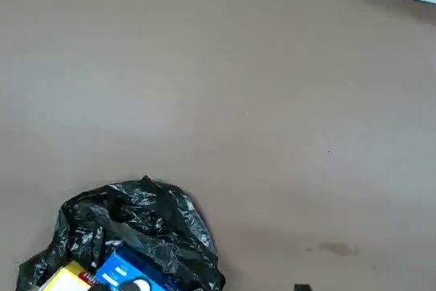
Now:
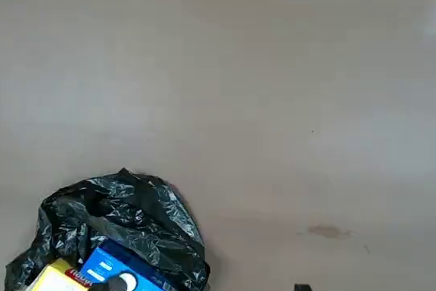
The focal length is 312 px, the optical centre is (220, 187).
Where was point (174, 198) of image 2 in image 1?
[192, 208]
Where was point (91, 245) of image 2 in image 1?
[106, 249]
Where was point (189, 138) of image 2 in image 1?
[210, 150]
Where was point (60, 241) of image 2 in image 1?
[76, 244]
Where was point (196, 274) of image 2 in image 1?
[212, 284]
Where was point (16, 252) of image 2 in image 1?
[31, 252]
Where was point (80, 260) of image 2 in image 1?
[93, 264]
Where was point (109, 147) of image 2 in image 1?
[131, 154]
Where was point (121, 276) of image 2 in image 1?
[135, 281]
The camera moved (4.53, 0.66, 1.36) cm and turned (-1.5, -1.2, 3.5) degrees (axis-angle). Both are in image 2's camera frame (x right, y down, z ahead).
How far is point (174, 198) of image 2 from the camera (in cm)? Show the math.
Match in image 1: (192, 208)
Lens distortion: small
With the camera's turn undone = (192, 208) rotated by (1.5, 1.2, -3.5) degrees = (200, 201)
Disparity in x = 200 - 174 = 26 px
Pixels from centre = 200 - 220 = -20 px
Depth = (focal length * move right - pixels from centre * move ahead) / disparity = (312 * 4.53 - (-20) * 1.36) / 26 = (1413.36 - (-27.2)) / 26 = 1440.56 / 26 = 55.4 cm
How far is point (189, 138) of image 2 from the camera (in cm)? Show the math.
Match in image 1: (210, 150)
Lens distortion: small
With the camera's turn undone = (210, 150) rotated by (1.5, 1.2, -3.5) degrees = (214, 142)
Disparity in x = 214 - 189 = 25 px
Pixels from centre = 214 - 220 = -6 px
Depth = (focal length * move right - pixels from centre * move ahead) / disparity = (312 * 4.53 - (-6) * 1.36) / 25 = (1413.36 - (-8.16)) / 25 = 1421.52 / 25 = 56.9 cm
